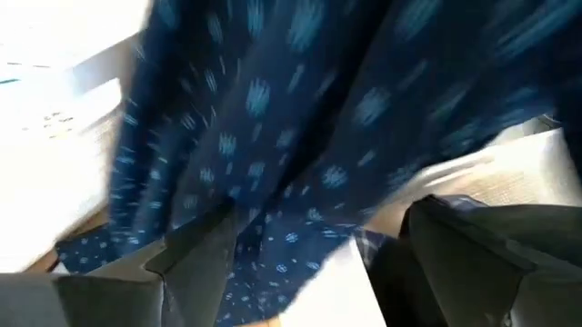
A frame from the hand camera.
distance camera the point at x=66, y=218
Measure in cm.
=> The camera is 26.5 centimetres from the point at x=66, y=218.
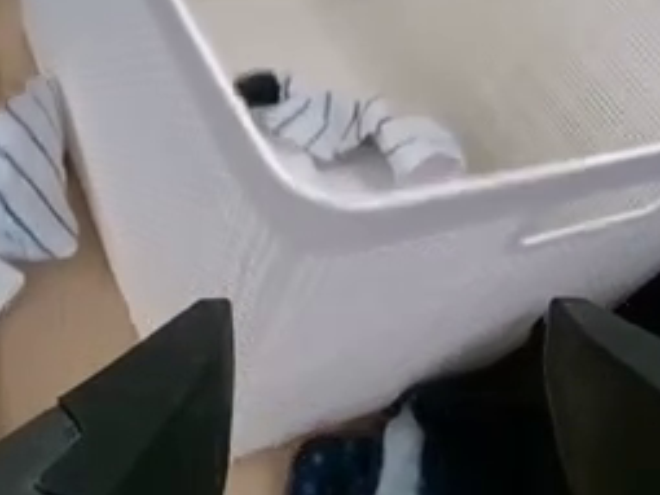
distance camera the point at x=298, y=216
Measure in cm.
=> The camera is 22.9 centimetres from the point at x=298, y=216.
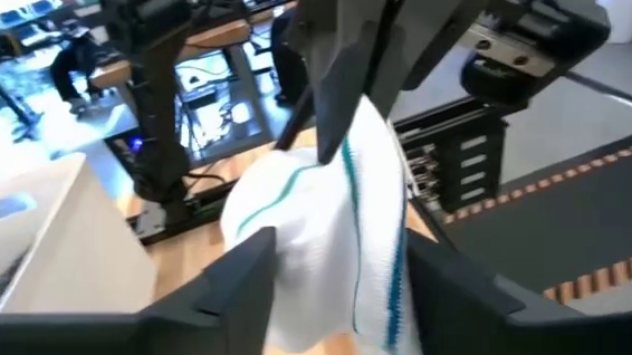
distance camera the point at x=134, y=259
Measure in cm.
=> The camera is 50.4 centimetres from the point at x=134, y=259.
